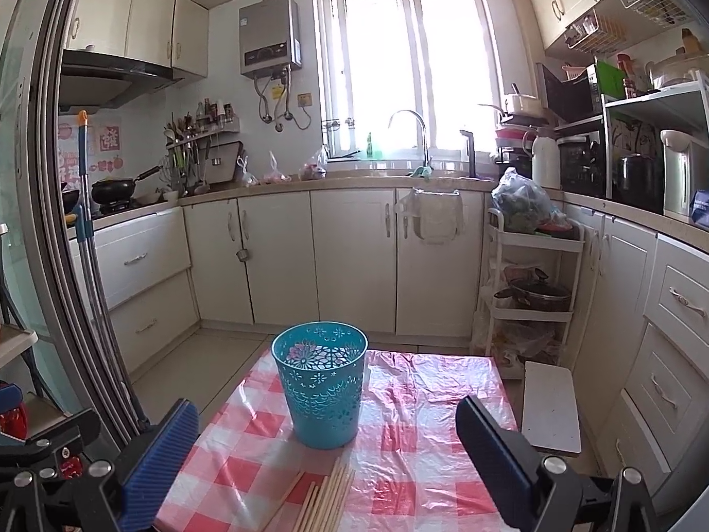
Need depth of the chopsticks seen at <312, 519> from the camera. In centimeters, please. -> 33.3cm
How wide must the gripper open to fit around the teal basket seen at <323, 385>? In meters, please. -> 0.108m
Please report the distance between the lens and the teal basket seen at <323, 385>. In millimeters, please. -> 385mm
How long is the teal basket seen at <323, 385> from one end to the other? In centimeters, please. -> 19.6cm
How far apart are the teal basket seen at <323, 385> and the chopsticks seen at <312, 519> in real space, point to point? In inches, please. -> 6.9in
